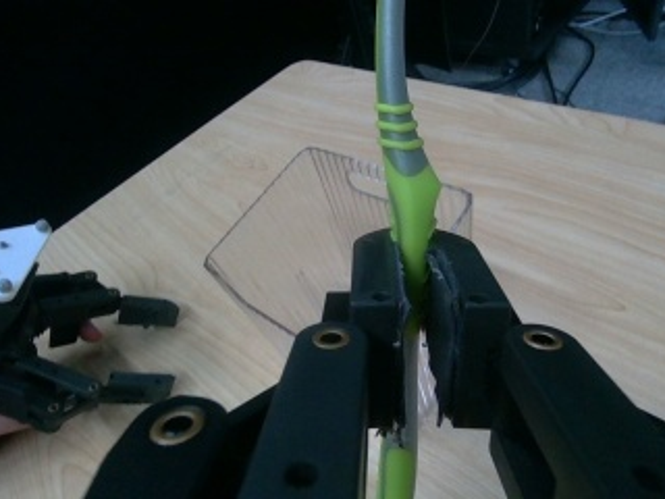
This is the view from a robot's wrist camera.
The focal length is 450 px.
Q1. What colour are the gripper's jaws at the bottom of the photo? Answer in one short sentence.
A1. The gripper's jaws are black.

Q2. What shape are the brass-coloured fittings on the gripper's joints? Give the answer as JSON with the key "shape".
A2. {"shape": "round"}

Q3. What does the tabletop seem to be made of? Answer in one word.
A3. Wood

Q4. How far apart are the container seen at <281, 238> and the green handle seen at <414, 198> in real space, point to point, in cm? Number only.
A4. 18.4

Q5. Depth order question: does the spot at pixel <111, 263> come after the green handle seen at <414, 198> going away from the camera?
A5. Yes

